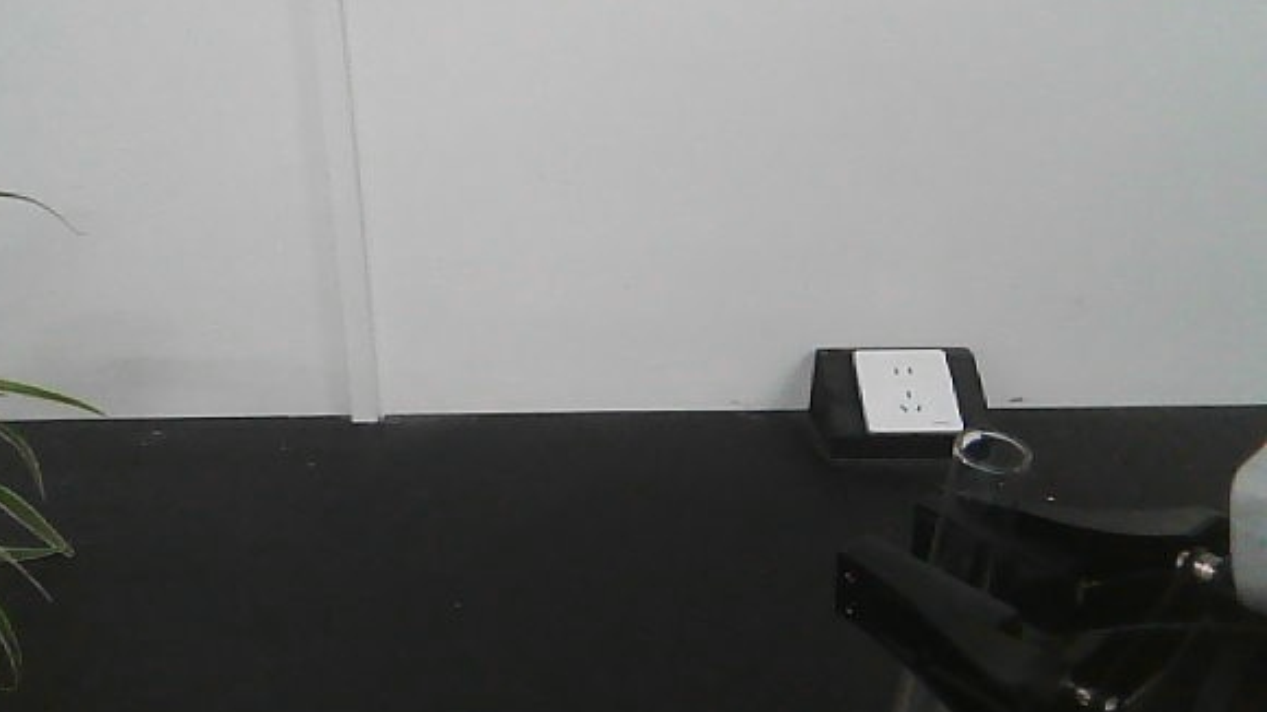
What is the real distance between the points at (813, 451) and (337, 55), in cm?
54.7
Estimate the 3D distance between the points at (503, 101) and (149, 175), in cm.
32.5
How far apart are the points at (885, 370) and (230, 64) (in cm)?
64.3
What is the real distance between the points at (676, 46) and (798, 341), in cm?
30.4
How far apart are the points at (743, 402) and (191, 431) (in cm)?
53.6
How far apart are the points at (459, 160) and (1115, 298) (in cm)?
62.8
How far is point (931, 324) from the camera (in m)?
1.023
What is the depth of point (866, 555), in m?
0.285
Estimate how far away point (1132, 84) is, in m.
0.935
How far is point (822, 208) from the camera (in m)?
0.968
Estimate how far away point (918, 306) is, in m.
1.018
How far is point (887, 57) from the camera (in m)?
0.922
